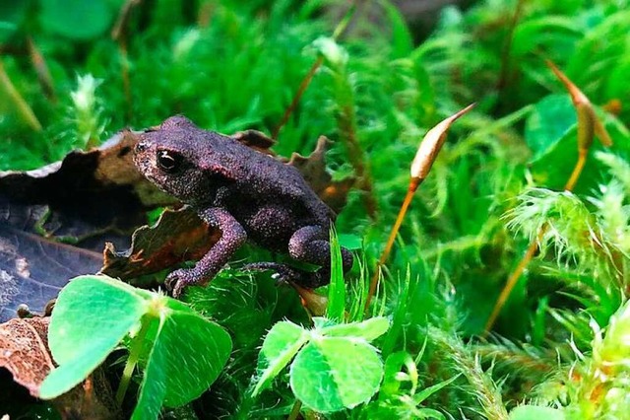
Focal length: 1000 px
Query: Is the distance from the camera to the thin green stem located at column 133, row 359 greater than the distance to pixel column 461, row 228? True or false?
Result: false
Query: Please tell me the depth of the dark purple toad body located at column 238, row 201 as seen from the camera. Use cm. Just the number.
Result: 6.5
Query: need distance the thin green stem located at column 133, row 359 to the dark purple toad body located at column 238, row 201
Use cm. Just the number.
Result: 1.6
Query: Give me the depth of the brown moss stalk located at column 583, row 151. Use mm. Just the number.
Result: 65
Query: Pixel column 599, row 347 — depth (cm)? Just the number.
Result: 5.3
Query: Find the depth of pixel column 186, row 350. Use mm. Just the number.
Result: 51
